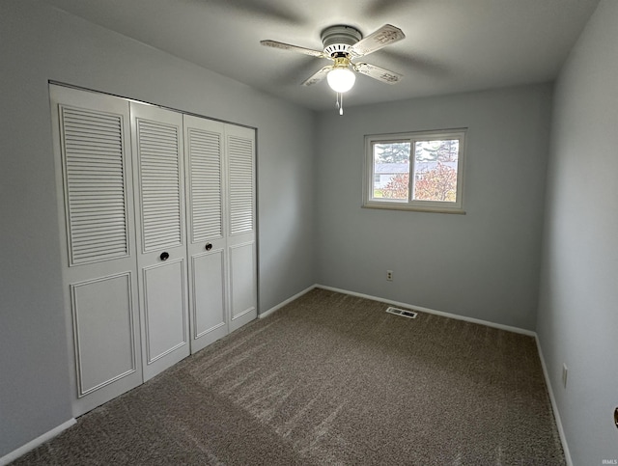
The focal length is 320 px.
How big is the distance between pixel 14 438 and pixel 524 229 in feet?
13.6

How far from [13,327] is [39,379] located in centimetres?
36

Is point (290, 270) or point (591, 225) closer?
point (591, 225)

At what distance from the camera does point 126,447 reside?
1.84 meters

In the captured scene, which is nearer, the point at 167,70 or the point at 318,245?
the point at 167,70

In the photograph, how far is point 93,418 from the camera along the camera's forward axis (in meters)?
2.05

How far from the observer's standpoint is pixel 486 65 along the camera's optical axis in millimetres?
2520

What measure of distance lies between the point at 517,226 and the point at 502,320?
39.6 inches

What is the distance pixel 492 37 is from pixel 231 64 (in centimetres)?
187

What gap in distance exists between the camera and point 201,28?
1.97m

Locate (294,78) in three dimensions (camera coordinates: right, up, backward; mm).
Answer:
(-135, 1399, -2885)

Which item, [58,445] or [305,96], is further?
[305,96]

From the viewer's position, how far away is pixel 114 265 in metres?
2.18

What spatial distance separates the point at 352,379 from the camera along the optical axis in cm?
251

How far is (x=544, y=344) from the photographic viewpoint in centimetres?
270

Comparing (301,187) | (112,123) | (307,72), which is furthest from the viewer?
(301,187)

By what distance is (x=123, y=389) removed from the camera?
7.50ft

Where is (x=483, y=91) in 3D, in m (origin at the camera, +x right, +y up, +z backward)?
(1.75, 1.43, -3.21)

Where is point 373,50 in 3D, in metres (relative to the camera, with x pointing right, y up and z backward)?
(0.37, 1.04, -1.82)

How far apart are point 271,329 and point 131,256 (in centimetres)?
161

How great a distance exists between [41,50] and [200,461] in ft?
7.93

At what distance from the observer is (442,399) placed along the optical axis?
2.26 m

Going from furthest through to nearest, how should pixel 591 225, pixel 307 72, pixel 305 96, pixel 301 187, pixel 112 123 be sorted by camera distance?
pixel 301 187 > pixel 305 96 > pixel 307 72 > pixel 112 123 > pixel 591 225
